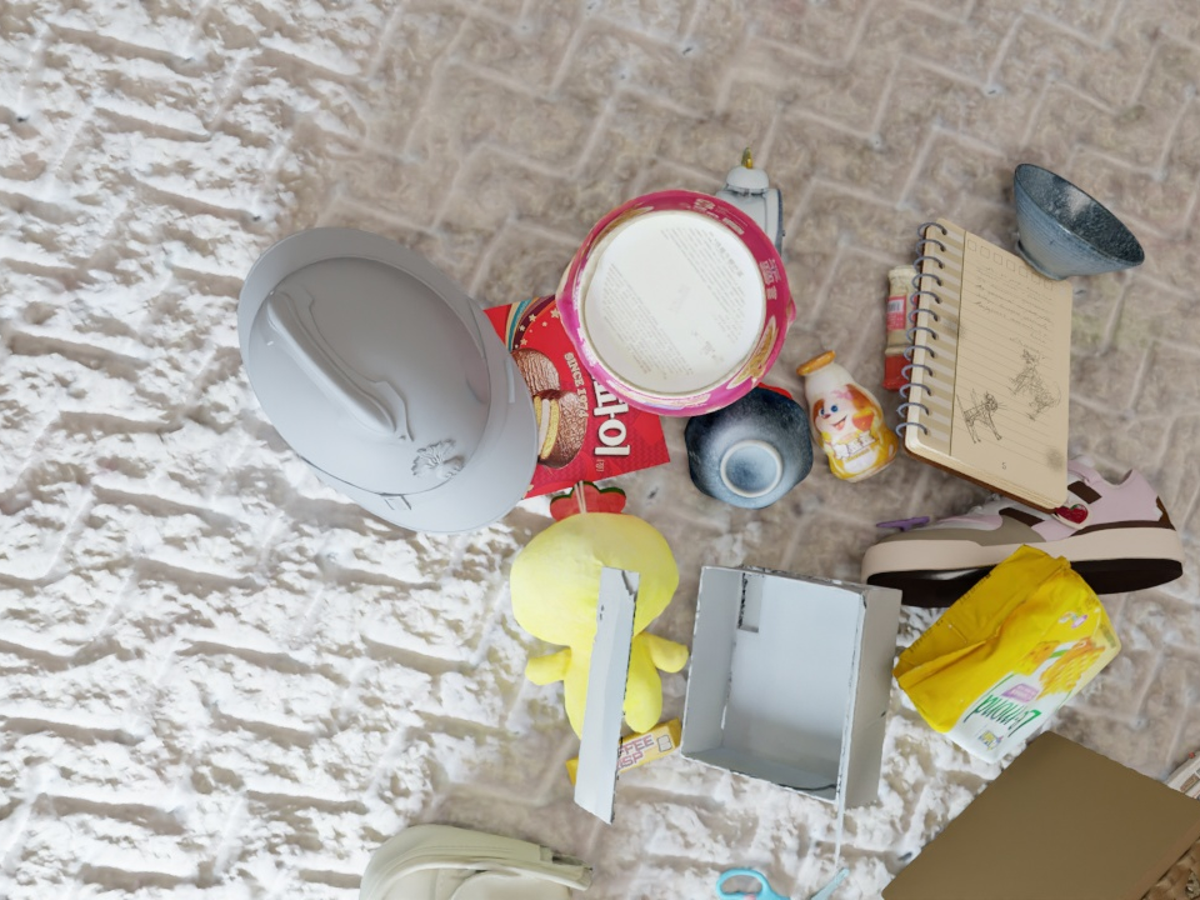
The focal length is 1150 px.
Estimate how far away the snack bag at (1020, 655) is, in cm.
92.0
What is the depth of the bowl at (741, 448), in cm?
93.3
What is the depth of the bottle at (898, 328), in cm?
99.2
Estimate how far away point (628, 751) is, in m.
0.936
